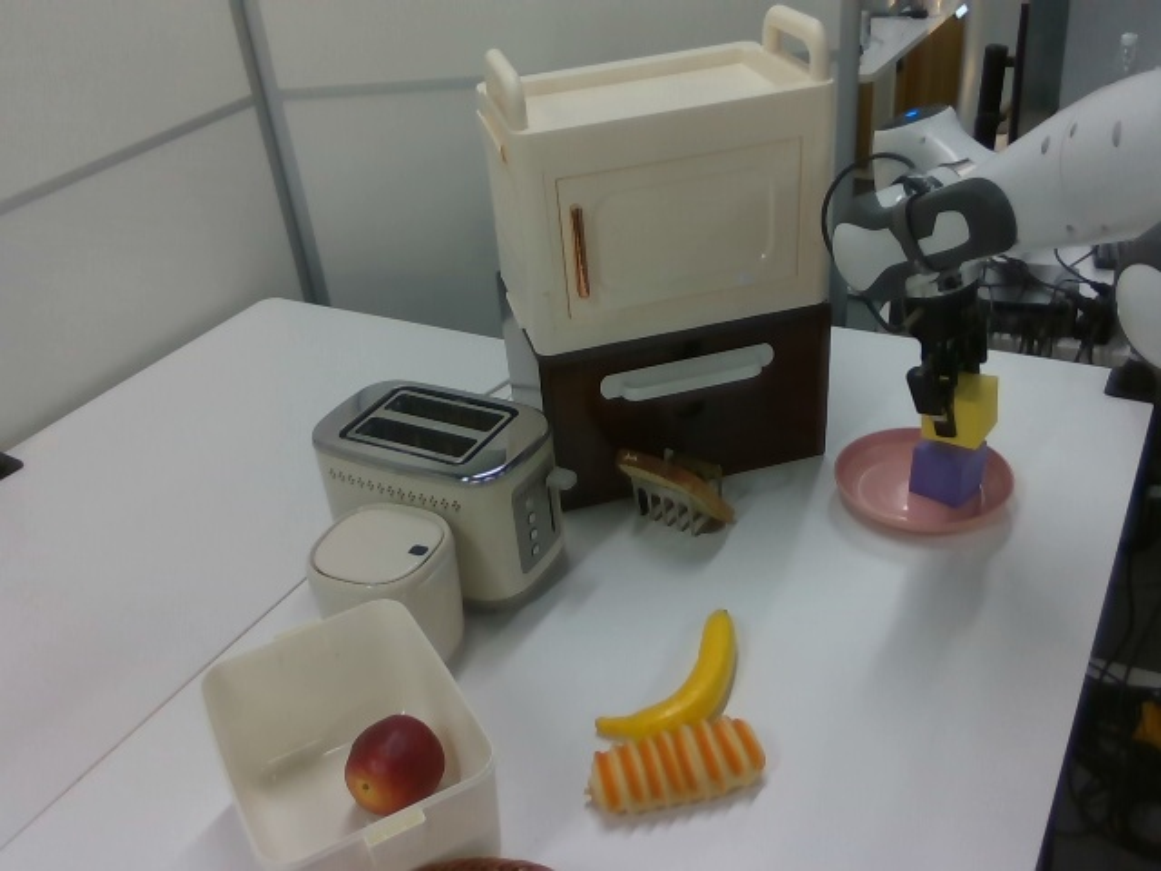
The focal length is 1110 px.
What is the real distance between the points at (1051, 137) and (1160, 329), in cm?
20.9
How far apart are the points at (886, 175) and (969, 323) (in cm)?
18.7
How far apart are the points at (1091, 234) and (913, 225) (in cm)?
15.6
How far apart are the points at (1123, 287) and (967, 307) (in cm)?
48.9
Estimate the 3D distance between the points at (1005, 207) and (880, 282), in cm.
18.6
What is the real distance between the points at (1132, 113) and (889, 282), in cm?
30.8
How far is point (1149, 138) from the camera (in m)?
0.681
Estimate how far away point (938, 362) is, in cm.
116.6
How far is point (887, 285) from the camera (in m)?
0.994
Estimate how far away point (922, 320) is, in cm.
115.4
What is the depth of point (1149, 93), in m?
0.690
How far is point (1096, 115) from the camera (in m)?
0.730
